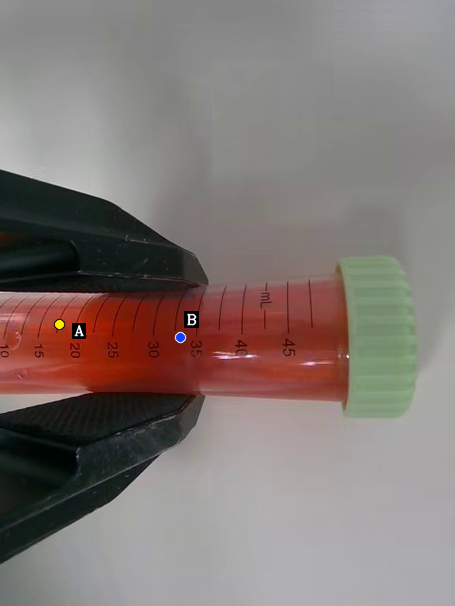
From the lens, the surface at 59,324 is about 8.8 cm away.
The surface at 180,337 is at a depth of 8.0 cm.
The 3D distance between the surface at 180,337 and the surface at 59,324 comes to 3.1 cm.
